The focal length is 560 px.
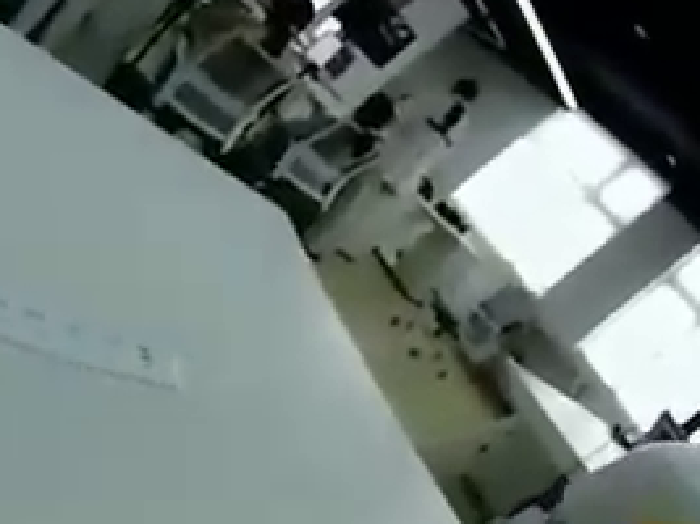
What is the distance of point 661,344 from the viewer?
4.266m

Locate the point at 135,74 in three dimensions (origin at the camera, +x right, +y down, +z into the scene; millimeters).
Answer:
(-1372, -1157, 3090)

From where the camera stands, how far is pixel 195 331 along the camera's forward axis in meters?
0.635

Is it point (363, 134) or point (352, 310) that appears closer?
point (363, 134)

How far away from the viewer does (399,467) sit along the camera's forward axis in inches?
29.86

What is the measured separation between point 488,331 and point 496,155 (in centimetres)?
214.6

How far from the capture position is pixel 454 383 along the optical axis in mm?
4246

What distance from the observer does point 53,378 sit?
1.346 ft

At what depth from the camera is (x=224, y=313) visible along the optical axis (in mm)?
721

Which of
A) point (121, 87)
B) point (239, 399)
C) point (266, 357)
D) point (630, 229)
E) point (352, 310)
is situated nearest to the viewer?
point (239, 399)

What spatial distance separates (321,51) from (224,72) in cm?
132.5

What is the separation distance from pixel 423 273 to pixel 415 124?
1713 mm

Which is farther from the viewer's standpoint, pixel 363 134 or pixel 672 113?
pixel 672 113

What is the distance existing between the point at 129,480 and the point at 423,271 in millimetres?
4640

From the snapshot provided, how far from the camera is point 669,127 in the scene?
3974 mm

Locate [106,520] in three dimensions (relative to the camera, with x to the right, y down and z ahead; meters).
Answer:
(-0.191, 0.167, 0.347)

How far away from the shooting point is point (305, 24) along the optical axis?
2.449 meters

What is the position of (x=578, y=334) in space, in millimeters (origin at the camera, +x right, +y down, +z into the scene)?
(2044, 629, 4671)

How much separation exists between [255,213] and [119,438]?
2.330 feet

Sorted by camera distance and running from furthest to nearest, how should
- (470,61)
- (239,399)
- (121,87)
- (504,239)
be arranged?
(470,61) → (504,239) → (121,87) → (239,399)

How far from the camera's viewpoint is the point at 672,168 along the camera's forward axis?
4.520 meters

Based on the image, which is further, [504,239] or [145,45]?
[504,239]

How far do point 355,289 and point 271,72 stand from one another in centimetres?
201.8
